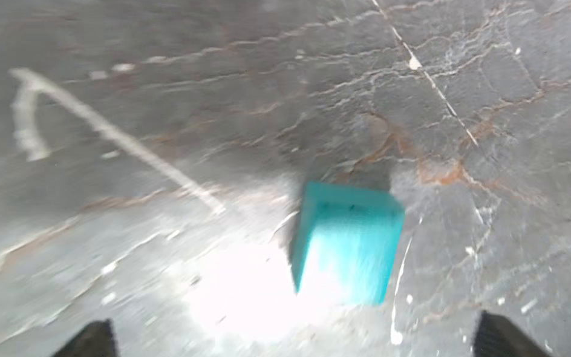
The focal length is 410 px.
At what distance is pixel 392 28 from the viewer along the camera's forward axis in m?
0.123

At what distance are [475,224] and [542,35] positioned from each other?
65mm

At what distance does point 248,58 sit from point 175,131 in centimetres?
3.1

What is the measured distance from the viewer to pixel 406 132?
13.5cm

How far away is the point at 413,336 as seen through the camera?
16.0 centimetres

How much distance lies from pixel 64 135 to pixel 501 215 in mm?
149

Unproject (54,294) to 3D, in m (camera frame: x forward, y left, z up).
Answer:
(0.138, 0.073, -0.033)

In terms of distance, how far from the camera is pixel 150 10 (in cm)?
11.4

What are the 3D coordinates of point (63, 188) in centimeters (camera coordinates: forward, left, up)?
(12.7, 6.8, -0.2)

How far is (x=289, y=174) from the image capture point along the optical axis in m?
0.134

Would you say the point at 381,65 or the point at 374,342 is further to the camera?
the point at 374,342

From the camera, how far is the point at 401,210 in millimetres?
129

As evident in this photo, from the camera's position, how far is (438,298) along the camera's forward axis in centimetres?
15.6

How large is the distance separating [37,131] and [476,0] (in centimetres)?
14.1

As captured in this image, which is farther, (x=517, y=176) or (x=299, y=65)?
(x=517, y=176)

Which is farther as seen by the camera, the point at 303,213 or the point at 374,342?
the point at 374,342

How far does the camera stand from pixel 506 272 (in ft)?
0.514

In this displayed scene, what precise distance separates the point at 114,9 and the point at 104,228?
0.063m

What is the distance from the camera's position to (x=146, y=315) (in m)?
0.144

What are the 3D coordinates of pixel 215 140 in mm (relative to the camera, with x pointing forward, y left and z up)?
(128, 22, 12)

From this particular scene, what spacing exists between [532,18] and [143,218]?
0.141 m
